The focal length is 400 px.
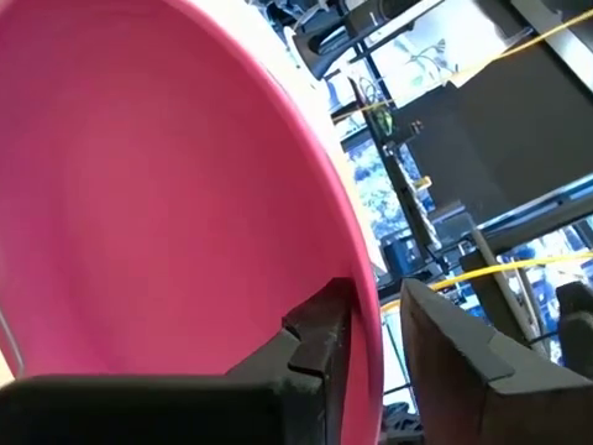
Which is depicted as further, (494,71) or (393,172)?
(494,71)

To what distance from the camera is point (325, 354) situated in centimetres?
6.3

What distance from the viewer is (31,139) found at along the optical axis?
0.160m

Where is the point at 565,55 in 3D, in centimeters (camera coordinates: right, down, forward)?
(202.6, -126.4, 283.9)

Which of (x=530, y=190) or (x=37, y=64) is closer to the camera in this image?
(x=37, y=64)

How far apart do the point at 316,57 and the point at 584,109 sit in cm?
210.1

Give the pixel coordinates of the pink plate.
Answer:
(142,211)

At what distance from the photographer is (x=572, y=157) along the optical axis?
2653mm

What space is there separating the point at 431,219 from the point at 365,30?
960 mm

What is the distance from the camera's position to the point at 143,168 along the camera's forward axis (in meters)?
0.154

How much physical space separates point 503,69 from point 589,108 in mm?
695

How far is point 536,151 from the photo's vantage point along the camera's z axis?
9.068 ft

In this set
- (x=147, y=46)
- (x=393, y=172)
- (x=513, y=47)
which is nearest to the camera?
(x=147, y=46)

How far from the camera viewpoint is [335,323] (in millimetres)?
75

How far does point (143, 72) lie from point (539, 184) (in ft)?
10.315

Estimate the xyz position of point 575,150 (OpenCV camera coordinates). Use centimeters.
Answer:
(197.0, -51.2, 265.5)

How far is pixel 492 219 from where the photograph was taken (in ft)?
9.158

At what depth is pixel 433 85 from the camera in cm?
324.0
